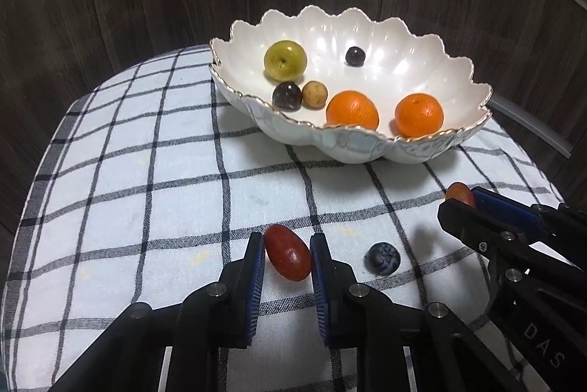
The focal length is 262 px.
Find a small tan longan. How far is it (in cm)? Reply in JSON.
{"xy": [314, 94], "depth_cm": 24.0}
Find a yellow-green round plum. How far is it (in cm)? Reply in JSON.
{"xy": [285, 60], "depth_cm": 25.8}
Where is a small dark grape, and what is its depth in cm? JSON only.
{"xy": [355, 56], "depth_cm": 30.8}
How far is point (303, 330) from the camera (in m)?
0.128
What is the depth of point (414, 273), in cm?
14.9
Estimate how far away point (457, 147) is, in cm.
22.8
